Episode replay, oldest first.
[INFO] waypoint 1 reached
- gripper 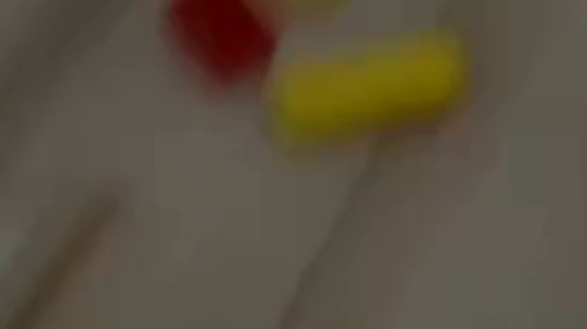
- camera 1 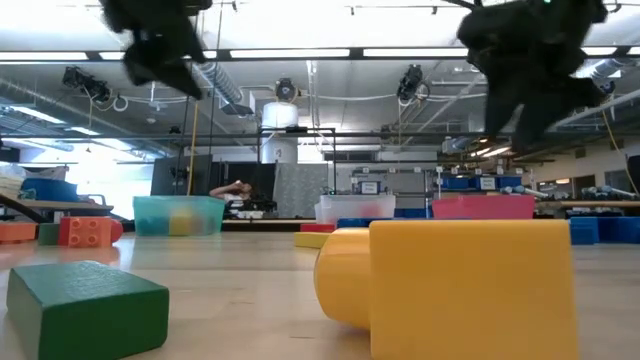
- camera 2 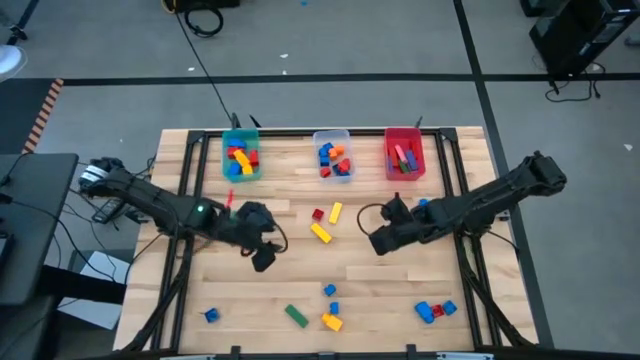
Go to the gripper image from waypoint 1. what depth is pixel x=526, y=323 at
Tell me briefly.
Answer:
Looks like 10.4 inches.
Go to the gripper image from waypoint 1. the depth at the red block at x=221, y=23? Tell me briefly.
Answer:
It's roughly 11.2 inches from the lens.
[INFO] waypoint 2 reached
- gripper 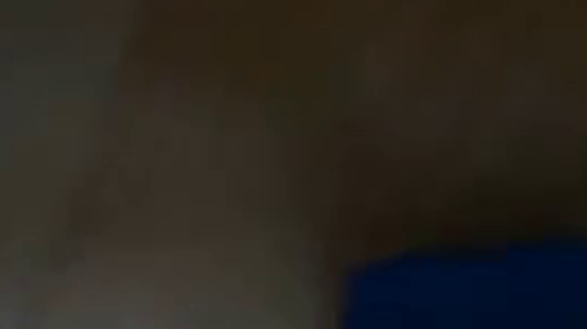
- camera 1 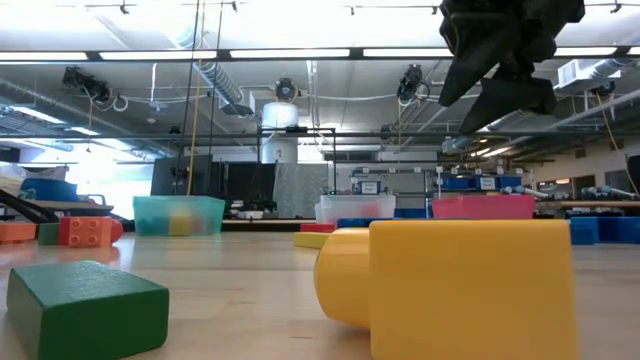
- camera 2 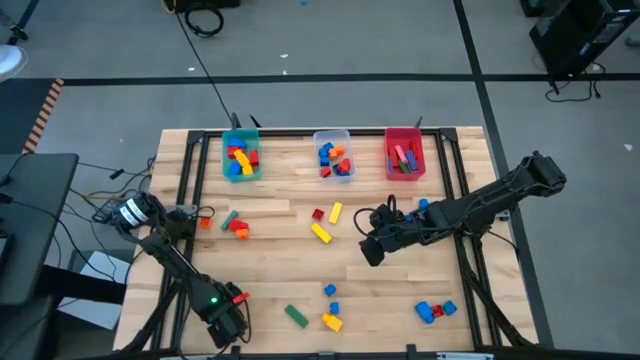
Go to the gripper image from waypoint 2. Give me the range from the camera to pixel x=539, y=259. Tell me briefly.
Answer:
It's about 3.1 inches away.
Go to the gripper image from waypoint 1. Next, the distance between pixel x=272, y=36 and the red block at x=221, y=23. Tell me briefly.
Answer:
Estimated: 0.8 inches.
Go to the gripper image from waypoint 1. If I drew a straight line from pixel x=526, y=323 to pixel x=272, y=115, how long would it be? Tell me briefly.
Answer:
~5.1 inches
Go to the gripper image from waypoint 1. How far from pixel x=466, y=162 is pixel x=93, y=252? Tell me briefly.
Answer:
About 5.7 inches apart.
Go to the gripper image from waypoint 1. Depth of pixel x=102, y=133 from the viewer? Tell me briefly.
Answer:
The camera is 11.4 inches from pixel x=102, y=133.
